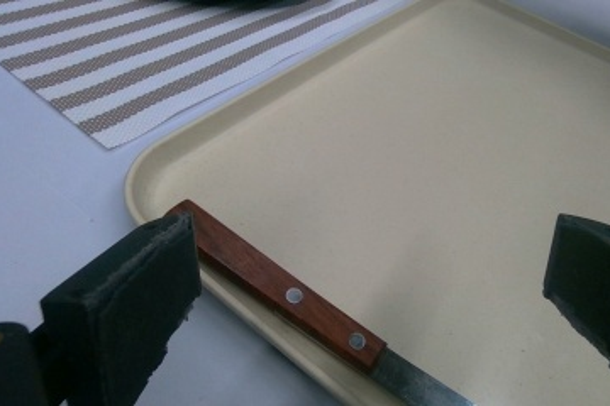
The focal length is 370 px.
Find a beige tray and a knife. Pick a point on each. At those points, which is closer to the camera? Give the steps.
Beige tray: at (395, 168), depth ≈ 20.1 cm
Knife: at (234, 259), depth ≈ 14.0 cm
Comparison: 14.0 < 20.1
Closer: knife
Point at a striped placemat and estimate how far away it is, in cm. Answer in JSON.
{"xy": [122, 61], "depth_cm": 21.6}
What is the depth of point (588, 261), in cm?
7.7
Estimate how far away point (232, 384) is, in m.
0.125
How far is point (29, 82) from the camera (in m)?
0.193
